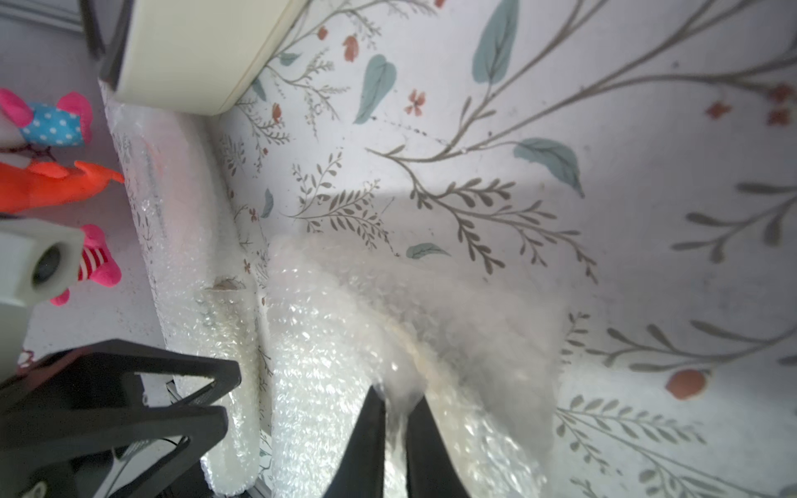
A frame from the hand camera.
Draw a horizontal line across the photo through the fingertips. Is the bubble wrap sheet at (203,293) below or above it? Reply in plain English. The bubble wrap sheet at (203,293) appears above the fingertips in the photo.
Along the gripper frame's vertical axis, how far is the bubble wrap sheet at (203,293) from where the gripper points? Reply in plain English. Move 63 mm down.
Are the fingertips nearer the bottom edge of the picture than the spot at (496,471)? No.
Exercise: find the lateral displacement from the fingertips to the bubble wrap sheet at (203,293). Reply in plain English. From here, 177 mm left.
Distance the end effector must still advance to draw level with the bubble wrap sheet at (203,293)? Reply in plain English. 144 mm from the fingertips.
